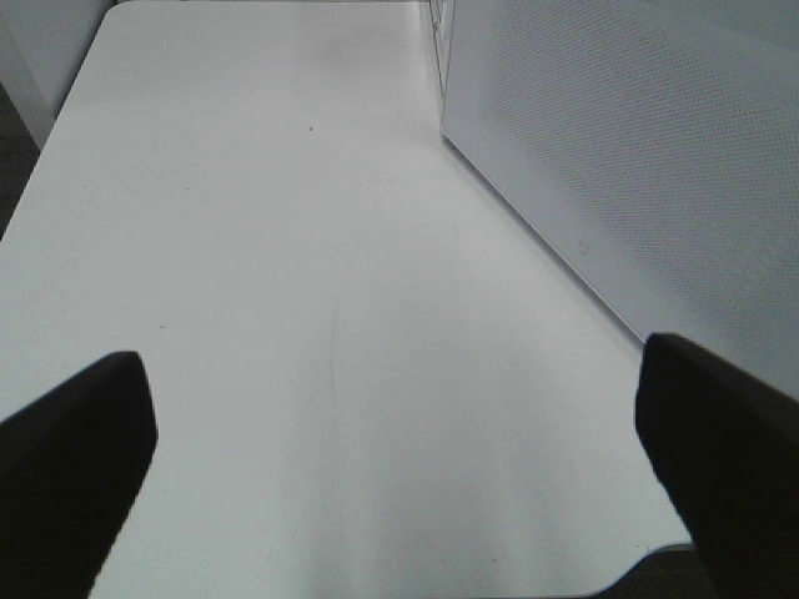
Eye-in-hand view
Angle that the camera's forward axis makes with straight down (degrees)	37
